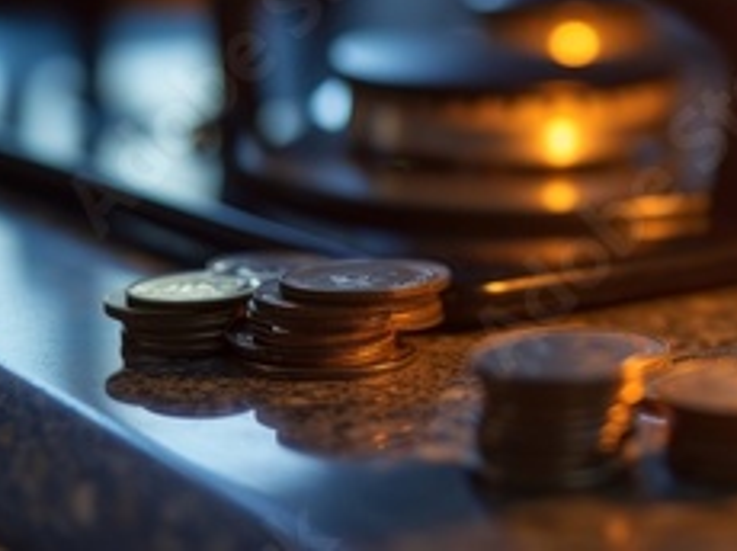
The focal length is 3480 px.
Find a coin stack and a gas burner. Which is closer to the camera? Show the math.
Coin stack: at (338, 318), depth ≈ 64.2 cm
Gas burner: at (504, 126), depth ≈ 75.7 cm
Compare the depths: 64.2 < 75.7
Closer to the camera: coin stack
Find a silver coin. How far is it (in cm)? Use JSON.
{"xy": [190, 289], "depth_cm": 66.2}
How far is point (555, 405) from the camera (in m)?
0.575
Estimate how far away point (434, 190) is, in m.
0.748
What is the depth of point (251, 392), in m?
0.632
